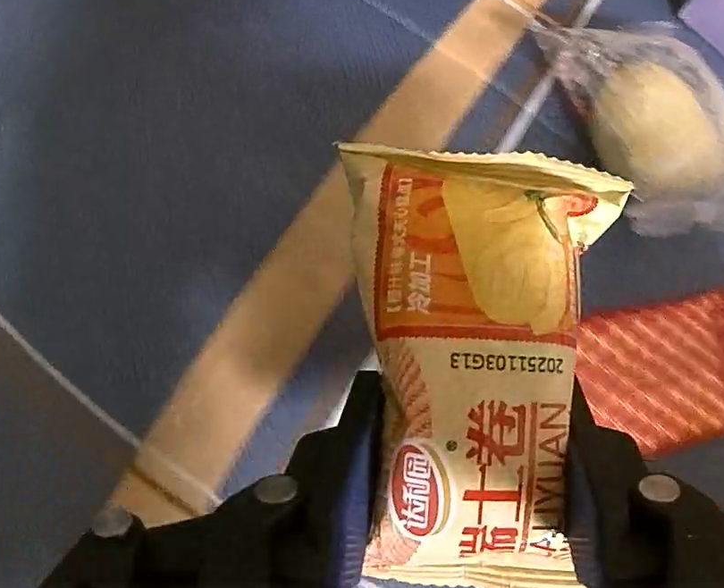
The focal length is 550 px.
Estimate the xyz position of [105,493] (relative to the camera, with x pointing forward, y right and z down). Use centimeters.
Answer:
(14.8, -8.0, 6.1)

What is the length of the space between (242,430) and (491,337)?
92 millimetres

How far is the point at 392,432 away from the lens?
98mm

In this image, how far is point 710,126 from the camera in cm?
16.2

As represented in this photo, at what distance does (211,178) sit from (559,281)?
4.74 inches

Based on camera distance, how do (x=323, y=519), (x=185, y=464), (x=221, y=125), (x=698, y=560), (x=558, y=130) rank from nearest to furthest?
(x=698, y=560), (x=323, y=519), (x=185, y=464), (x=221, y=125), (x=558, y=130)

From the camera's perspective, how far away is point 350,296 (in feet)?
0.567

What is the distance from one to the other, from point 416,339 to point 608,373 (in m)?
0.105

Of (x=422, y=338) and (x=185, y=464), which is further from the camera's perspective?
(x=185, y=464)

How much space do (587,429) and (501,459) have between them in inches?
0.69

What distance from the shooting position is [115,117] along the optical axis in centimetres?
17.3

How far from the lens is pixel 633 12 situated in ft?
0.740

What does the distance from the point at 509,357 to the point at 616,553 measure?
1.61 inches

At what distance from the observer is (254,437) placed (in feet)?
0.522

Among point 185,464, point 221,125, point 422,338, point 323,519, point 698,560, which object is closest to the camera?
point 698,560

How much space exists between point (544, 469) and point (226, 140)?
14.3 centimetres

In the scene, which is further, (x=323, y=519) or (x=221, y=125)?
(x=221, y=125)

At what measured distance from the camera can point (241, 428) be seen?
6.27 inches

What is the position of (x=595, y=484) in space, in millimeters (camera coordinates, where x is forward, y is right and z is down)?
(79, 36, 31)

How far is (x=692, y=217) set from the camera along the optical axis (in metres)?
0.176

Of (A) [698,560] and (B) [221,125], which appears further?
(B) [221,125]

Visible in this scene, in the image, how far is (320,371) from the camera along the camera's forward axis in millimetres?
166

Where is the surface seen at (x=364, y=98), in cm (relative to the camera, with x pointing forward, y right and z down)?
(18.9, -0.1, -7.0)
